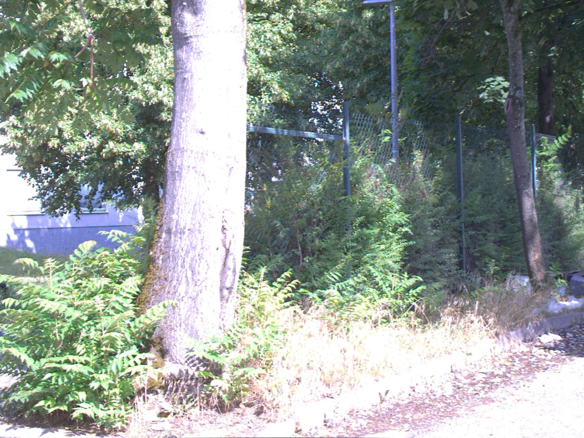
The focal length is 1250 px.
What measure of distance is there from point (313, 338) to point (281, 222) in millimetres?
1683

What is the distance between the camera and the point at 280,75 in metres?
24.4

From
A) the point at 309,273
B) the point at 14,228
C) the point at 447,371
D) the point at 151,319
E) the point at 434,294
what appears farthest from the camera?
the point at 14,228

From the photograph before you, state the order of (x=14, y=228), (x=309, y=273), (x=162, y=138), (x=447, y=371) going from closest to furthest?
(x=447, y=371), (x=309, y=273), (x=162, y=138), (x=14, y=228)

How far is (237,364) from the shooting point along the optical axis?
25.5 ft

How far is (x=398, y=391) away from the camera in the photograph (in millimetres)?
8931

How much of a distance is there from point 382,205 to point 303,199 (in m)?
1.24

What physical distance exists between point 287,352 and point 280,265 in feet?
5.41

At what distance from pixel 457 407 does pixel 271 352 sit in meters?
1.53

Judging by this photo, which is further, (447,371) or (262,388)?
(447,371)

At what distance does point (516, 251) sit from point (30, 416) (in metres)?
8.34

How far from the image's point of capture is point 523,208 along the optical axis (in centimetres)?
1364

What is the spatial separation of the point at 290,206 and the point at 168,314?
2629 mm

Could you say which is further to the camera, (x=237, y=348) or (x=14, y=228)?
(x=14, y=228)

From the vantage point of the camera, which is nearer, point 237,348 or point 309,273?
point 237,348

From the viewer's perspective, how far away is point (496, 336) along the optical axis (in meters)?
11.1

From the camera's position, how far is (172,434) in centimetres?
748

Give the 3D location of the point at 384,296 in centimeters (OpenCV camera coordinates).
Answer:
(84, 70, 1130)

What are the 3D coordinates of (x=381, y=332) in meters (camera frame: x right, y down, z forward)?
(0.69, 0.86, 9.57)

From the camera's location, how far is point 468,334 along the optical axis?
1096cm

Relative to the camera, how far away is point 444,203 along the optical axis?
12924 mm

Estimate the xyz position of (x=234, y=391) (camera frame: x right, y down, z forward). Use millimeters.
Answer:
(-353, 1059, 7710)

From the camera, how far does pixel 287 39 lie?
25.8m
